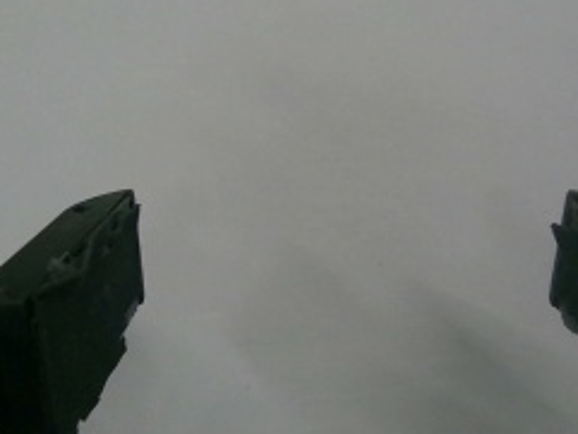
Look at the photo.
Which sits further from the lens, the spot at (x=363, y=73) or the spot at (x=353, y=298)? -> the spot at (x=363, y=73)
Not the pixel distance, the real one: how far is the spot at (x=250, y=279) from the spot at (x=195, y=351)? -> about 0.022 m
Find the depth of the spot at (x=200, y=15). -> about 0.182 m
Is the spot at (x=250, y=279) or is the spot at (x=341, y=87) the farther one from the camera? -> the spot at (x=341, y=87)
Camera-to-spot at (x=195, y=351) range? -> about 0.127 m
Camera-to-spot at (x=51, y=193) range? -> about 0.149 m
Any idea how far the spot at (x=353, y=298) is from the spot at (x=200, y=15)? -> about 0.115 m
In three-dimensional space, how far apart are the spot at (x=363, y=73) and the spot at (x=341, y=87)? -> about 0.009 m
